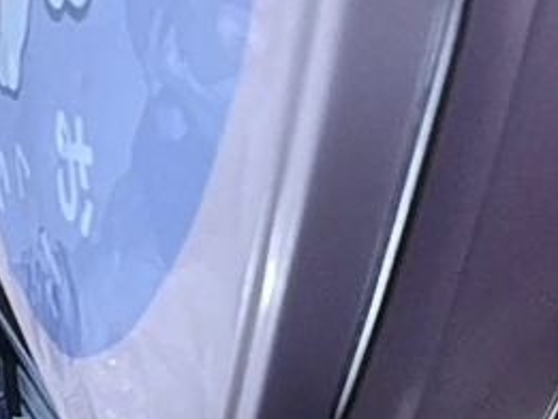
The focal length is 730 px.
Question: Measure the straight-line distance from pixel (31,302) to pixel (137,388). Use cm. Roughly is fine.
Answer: 4 centimetres

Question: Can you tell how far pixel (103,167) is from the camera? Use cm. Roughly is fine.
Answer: 9 centimetres

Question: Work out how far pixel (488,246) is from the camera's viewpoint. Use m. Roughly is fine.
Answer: 0.07 metres

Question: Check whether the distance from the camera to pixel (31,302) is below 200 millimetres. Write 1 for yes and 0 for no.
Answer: 1

